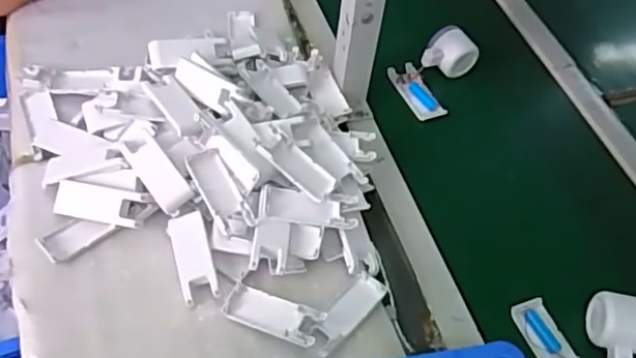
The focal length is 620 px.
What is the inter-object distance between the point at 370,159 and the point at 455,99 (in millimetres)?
207

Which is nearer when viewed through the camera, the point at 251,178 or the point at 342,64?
the point at 251,178

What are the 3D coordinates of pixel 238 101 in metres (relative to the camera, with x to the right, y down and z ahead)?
(-0.092, -0.090, 0.716)

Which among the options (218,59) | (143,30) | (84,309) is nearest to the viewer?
(84,309)

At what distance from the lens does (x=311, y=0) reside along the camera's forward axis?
98.9 centimetres

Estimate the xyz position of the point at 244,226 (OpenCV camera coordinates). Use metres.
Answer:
(-0.079, 0.051, 0.666)

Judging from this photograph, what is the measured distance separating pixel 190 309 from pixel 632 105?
0.69m

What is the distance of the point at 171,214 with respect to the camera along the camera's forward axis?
0.68 metres

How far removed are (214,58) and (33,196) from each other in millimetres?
268

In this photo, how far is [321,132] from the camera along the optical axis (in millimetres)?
739

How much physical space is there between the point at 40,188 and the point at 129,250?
0.13 metres

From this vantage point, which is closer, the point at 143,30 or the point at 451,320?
the point at 451,320

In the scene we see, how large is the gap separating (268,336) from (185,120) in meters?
0.26

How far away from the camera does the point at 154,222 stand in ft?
2.24

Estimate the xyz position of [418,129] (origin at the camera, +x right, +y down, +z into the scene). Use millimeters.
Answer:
(136, -66, 828)

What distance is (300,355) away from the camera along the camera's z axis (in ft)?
2.00

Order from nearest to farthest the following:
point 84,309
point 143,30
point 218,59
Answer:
point 84,309 < point 218,59 < point 143,30

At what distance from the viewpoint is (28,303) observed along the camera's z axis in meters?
0.62

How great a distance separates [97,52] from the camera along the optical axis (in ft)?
2.85

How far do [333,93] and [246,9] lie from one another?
227 millimetres

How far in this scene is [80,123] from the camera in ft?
2.42

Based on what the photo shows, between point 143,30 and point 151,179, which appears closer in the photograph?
point 151,179

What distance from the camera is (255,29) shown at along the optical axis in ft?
2.83
